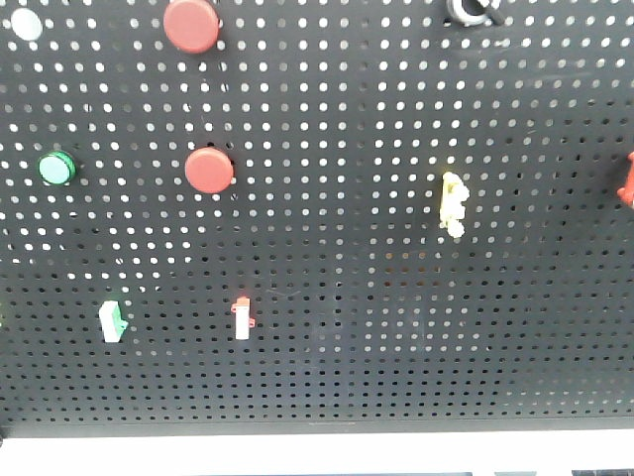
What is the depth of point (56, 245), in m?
0.450
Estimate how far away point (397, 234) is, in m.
0.452
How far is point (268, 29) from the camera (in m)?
0.373
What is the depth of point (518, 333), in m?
0.505
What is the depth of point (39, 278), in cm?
46.7
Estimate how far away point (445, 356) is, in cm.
51.7
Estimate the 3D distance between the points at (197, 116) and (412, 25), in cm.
18.4
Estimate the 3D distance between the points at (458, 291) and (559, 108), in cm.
18.7
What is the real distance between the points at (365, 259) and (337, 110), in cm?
14.4
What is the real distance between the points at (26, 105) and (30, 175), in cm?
5.9
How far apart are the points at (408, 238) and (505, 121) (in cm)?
13.1
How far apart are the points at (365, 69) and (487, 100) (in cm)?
10.6
